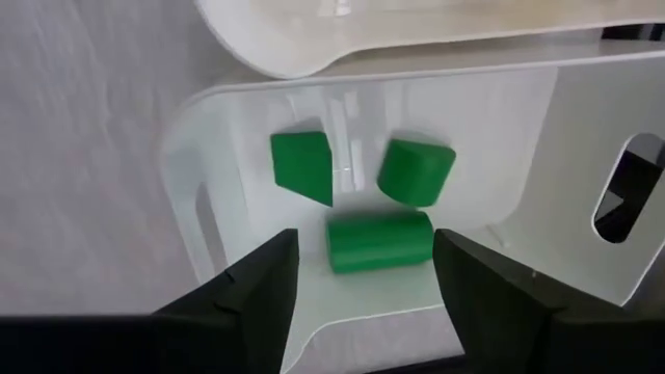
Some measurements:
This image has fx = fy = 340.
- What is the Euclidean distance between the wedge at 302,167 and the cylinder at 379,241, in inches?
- It's about 2.6 in.
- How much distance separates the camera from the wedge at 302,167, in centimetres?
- Close to 18.1 cm.
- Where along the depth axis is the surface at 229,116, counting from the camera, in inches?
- Depth: 6.8 in.
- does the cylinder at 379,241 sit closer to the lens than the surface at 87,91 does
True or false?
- false
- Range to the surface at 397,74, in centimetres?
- 9.5 cm.
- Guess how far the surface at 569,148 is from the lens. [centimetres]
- Roughly 18.4 cm.
